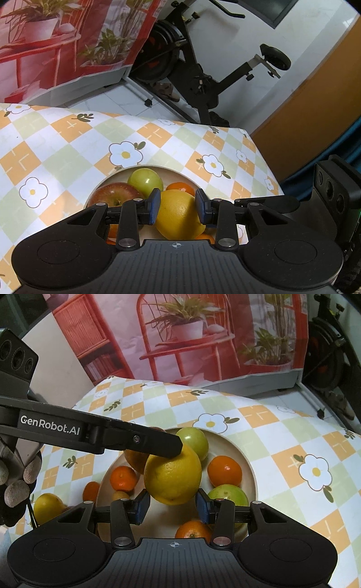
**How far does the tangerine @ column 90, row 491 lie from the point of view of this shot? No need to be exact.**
21 cm

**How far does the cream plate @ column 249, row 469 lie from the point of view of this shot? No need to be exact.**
17 cm

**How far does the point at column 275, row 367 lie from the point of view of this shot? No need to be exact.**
75 cm

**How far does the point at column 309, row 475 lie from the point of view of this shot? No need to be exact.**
16 cm

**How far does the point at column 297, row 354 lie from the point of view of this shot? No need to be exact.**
66 cm

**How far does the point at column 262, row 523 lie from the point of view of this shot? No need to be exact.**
6 cm

